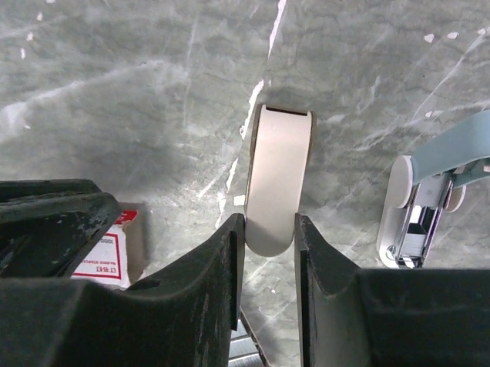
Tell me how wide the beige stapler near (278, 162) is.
23 mm
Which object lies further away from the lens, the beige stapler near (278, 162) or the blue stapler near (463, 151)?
The beige stapler
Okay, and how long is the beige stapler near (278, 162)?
65 mm
